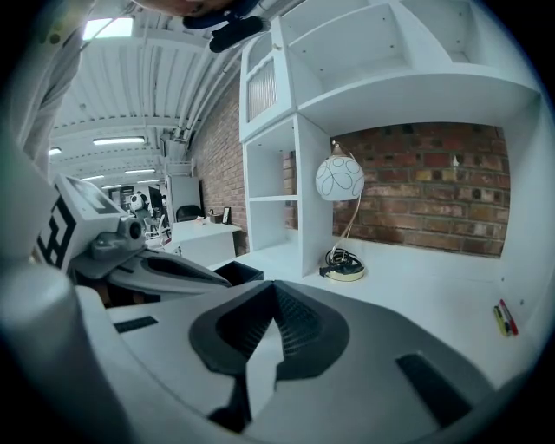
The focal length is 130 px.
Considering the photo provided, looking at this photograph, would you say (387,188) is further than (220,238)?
No

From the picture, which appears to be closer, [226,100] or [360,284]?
[360,284]

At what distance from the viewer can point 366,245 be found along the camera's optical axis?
432mm

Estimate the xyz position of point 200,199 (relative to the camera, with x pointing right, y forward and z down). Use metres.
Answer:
(-1.433, 2.262, -0.327)

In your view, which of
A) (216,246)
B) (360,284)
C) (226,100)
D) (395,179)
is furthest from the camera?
(226,100)

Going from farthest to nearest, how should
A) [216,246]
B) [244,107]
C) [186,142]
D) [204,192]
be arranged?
[186,142], [204,192], [216,246], [244,107]

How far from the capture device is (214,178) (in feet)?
5.473

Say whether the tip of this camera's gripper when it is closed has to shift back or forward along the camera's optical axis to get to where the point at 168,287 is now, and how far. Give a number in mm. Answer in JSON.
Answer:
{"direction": "back", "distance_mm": 32}

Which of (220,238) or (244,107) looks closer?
(244,107)

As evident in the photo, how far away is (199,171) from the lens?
2.256 m

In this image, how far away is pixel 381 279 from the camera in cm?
31.6

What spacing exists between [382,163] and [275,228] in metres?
0.558

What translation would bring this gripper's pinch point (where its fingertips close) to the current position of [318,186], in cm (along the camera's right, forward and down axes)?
(12.1, 23.6, -13.6)

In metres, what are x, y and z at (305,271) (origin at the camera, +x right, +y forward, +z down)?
(0.094, 0.399, 0.177)

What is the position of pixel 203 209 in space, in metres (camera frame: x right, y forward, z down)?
(-1.378, 2.275, -0.146)

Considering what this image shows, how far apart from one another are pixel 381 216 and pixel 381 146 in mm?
278

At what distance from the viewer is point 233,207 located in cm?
133.7

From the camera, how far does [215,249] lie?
3.459 feet

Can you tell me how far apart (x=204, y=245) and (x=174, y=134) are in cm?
315.7

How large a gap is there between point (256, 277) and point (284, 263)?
0.899ft

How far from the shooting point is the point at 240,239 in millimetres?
1323

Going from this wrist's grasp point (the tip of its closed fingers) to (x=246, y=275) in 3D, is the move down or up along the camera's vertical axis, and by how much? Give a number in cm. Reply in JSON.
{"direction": "down", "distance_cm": 6.7}

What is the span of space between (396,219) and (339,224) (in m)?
0.245

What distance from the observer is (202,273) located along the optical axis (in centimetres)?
11.7

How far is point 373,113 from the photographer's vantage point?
0.271 meters

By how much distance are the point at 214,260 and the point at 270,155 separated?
3.162 feet

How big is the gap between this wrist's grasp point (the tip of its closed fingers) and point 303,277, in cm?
32.8
